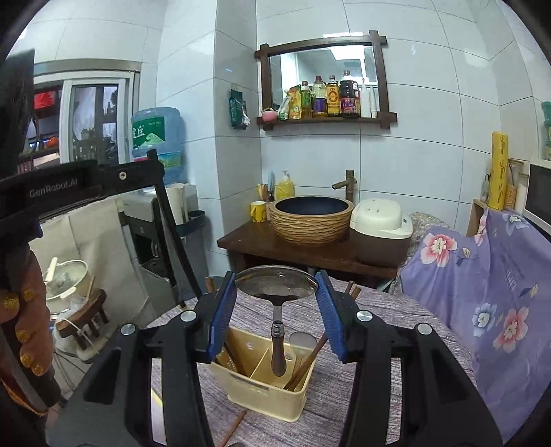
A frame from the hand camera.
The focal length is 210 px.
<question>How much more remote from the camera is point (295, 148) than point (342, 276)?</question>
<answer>Roughly 364 millimeters</answer>
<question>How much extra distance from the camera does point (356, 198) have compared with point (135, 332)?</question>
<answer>Roughly 1025 millimeters</answer>
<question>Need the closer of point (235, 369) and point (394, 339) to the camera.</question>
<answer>Point (394, 339)</answer>
